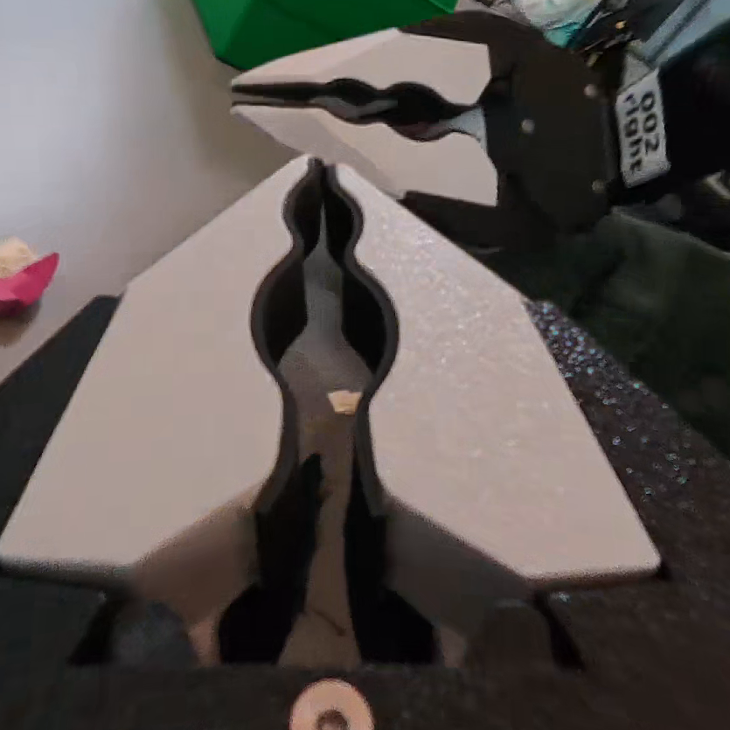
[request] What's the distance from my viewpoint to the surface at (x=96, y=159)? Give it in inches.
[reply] 10.7 inches.
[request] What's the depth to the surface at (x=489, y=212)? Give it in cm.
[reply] 25.7 centimetres.
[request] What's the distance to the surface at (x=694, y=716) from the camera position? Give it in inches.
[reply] 2.4 inches.
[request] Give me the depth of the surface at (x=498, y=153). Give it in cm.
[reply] 26.4 centimetres.
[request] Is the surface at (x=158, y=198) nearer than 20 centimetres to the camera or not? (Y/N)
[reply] N.
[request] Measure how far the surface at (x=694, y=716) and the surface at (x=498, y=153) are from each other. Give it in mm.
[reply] 233 millimetres.
